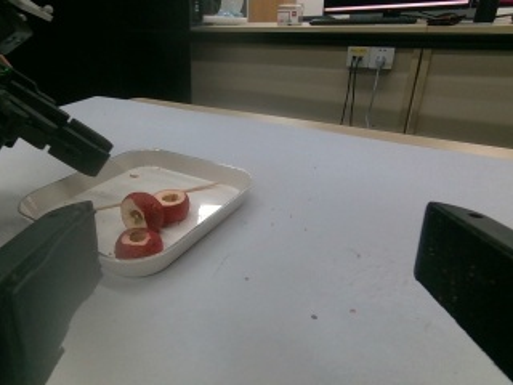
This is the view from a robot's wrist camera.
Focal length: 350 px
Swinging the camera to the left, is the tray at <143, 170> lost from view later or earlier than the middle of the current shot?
later

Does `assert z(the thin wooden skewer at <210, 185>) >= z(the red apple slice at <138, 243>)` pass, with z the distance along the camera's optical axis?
yes

